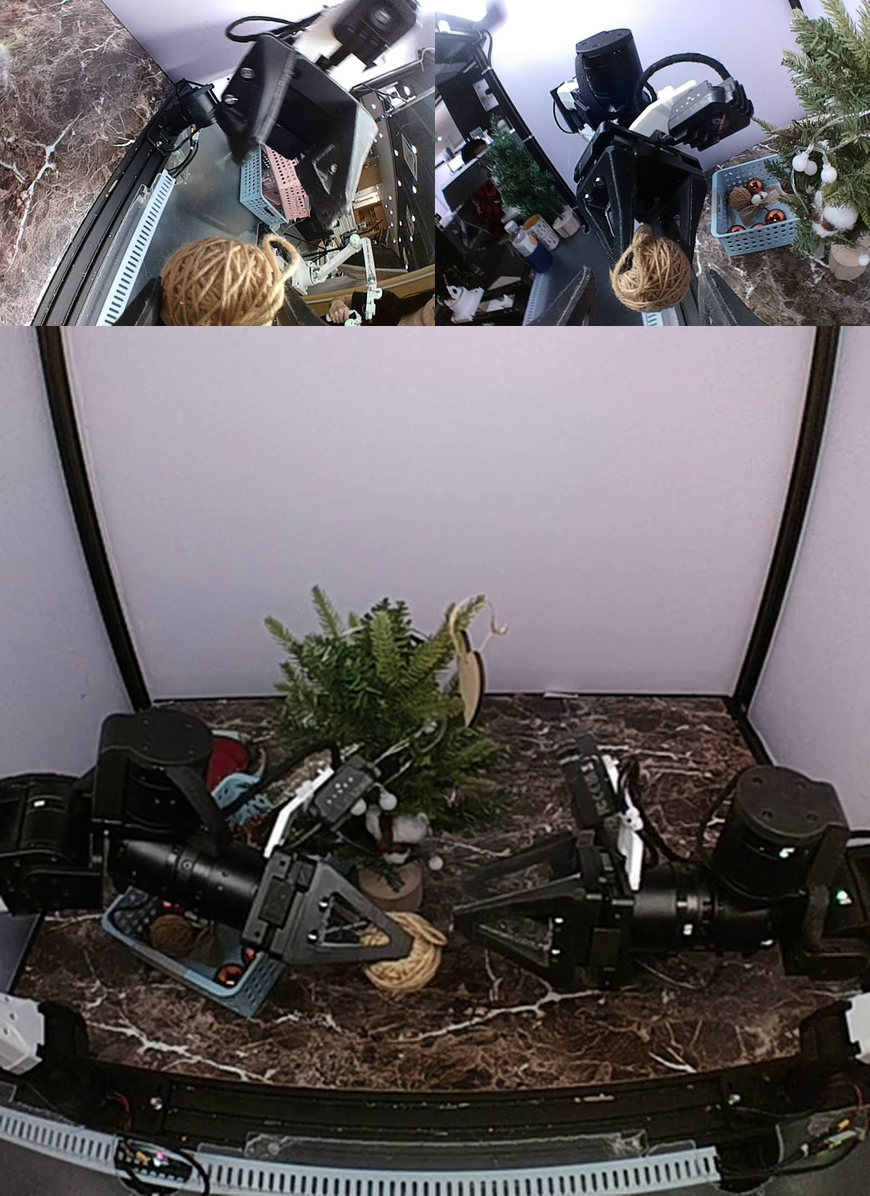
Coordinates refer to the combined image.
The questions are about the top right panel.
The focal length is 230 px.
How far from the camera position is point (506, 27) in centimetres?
51.8

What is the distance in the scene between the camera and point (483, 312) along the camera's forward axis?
54.0 centimetres

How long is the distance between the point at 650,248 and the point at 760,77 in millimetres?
760

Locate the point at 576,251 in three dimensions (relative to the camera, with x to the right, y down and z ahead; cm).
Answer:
(-22.1, 27.7, 67.7)

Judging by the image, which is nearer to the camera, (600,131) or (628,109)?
(600,131)

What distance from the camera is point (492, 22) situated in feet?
1.640

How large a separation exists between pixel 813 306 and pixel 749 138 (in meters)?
0.568

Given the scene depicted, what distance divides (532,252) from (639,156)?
0.634 metres

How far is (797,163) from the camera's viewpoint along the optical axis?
0.584 ft

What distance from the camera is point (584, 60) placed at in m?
0.195

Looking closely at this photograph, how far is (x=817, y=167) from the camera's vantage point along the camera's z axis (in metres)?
0.190

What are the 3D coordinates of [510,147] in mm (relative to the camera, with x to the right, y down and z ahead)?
(-418, -48, 636)

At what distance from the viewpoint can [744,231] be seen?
0.373 meters

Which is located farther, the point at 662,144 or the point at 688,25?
the point at 688,25

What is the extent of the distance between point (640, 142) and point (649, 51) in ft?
1.752

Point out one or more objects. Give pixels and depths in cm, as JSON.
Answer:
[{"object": "tree", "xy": [836, 102], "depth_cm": 17.1}, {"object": "small twine ornament", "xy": [739, 198], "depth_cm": 49.7}, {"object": "ball", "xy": [651, 272], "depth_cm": 12.2}]

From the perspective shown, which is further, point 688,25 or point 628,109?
point 688,25

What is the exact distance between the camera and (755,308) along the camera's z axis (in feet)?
1.027
